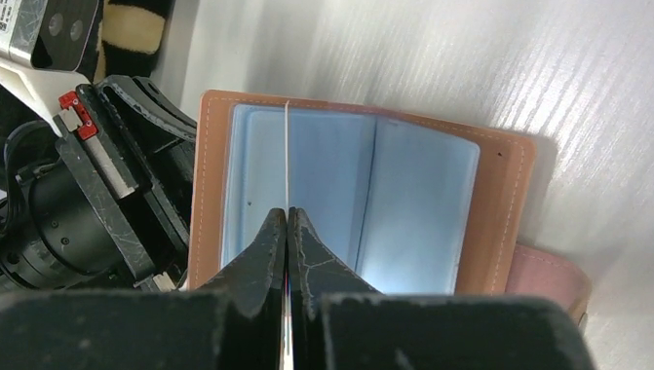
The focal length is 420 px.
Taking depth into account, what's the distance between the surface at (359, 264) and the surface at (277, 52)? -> 13.9 centimeters.
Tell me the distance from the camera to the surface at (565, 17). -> 14.9 centimeters.
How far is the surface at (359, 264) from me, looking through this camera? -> 17.8 centimeters.
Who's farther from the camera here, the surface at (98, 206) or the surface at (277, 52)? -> The surface at (277, 52).
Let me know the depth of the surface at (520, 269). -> 16.6 centimeters.
